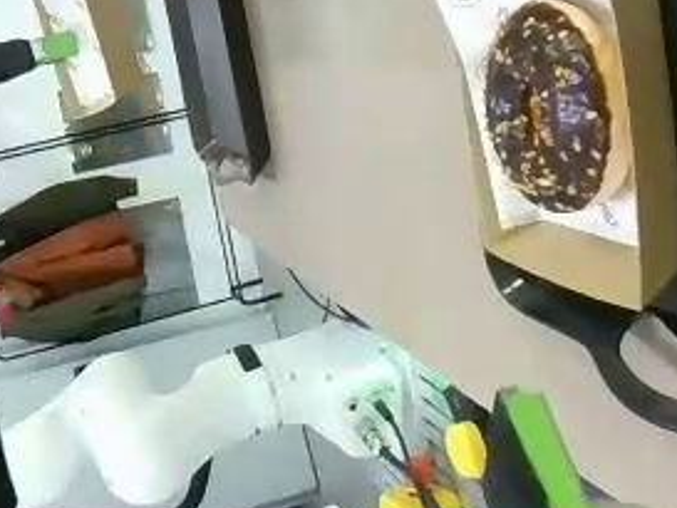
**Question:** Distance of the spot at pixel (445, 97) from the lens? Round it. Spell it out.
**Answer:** Fifty-five centimetres.

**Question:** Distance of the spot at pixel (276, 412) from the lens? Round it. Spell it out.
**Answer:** One hundred eleven centimetres.

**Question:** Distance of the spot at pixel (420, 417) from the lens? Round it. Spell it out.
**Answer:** One hundred eleven centimetres.

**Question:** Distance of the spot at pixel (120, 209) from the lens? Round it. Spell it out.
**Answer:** Four hundred thirty-one centimetres.

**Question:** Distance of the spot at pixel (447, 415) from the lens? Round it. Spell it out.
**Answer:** One hundred four centimetres.

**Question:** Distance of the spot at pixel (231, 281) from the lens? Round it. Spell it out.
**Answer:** Four hundred fifty-six centimetres.

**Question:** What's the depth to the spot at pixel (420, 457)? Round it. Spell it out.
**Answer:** One hundred nine centimetres.

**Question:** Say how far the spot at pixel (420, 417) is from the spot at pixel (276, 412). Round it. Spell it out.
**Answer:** Eighteen centimetres.

